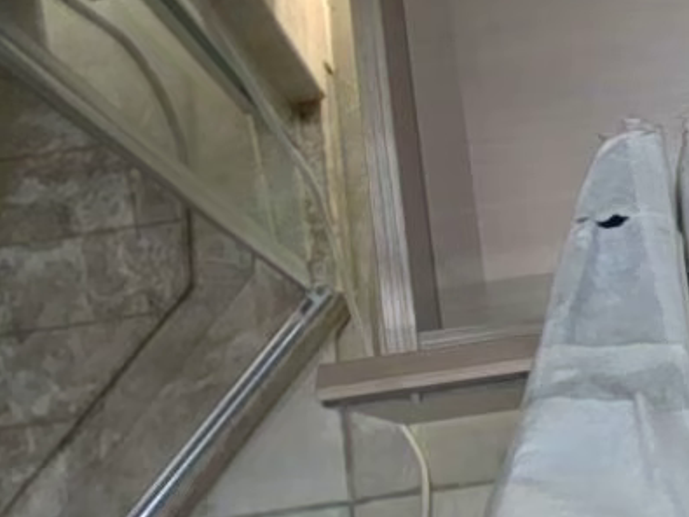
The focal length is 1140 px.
Can you tell how far the spot at pixel <156, 325> is from the camera? Measure in meters. Answer in JSON. Answer: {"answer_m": 1.030}
Need the closer of the spot at pixel <438, 234> and the spot at pixel <163, 500> to the camera. Answer in JSON. Answer: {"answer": "spot at pixel <438, 234>"}
From the camera, how far is the spot at pixel <98, 442>? Measure in meters. Answer in JSON. Answer: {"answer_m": 1.014}
For this image, is the spot at pixel <215, 336> less than 1.9 m away from the camera? Answer in JSON. Answer: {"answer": true}
Let me know whether the spot at pixel <0, 294> is farther from the camera than 0.5 m. Answer in JSON. Answer: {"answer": true}
